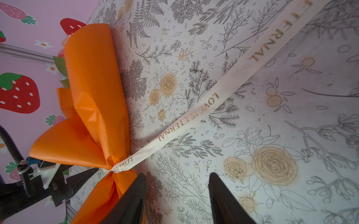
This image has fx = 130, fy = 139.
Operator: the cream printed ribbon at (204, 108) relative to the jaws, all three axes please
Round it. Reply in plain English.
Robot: Approximately 0.04 m to the right, 0.00 m up and 0.10 m forward.
